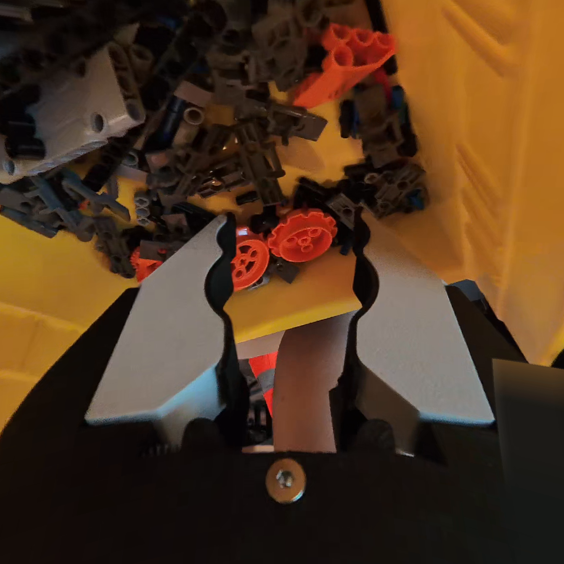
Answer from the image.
(1) Of the smaller orange wheel at pixel <249, 262> and the light grey block at pixel <85, 111>, which is a longer way from the camera?
Solution: That's the smaller orange wheel.
(2) how far away is the large orange gear wheel at pixel <303, 236> from the camera in this shot
I need it in centimetres.
Solution: The camera is 18.4 centimetres from the large orange gear wheel at pixel <303, 236>.
(3) Which one's further back, the point at <49, 348> or the point at <127, 62>?
Solution: The point at <49, 348> is deeper.
(4) Has the point at <319, 285> got more than 10 centimetres of space between it and the camera?
Solution: Yes.
(5) How far does the camera sit from the point at <437, 405>, in centimetres?
Solution: Roughly 6.6 centimetres.
(6) i need the depth for the point at <292, 264>
I need it in centimetres.
Solution: Depth: 20.5 centimetres.
(7) Which lies at the greater depth: the point at <379, 209> or the point at <478, 141>?
Solution: The point at <379, 209> is the farther one.
